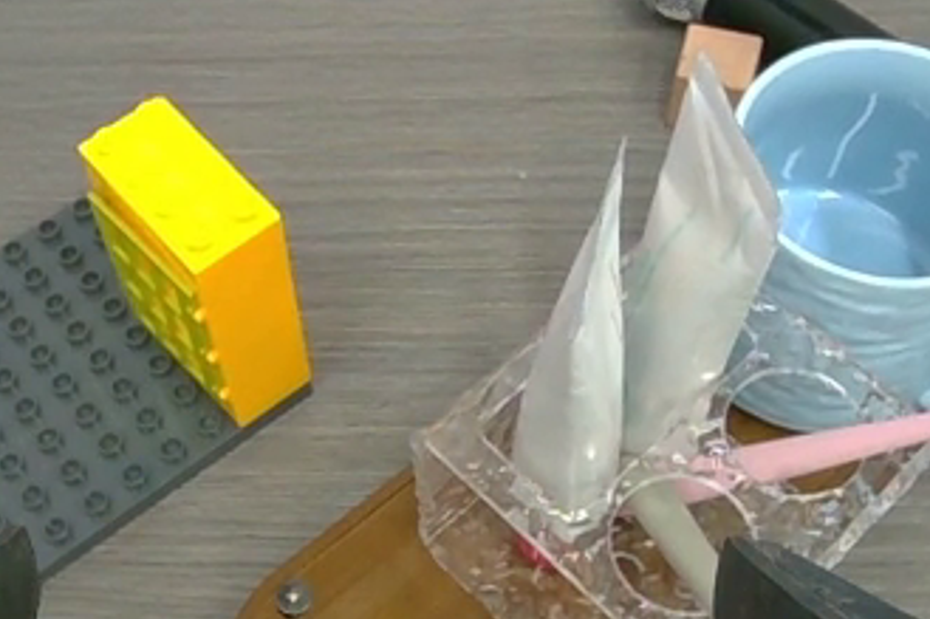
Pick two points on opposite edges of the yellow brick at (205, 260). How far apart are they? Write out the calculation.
Physical size ~ 11.5 cm
Edges: (116, 121), (293, 397)
Size in the image = sqrt((293 - 116)**2 + (397 - 121)**2) = 328 px
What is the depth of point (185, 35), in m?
0.542
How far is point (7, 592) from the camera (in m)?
0.139
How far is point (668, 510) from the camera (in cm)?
31.9
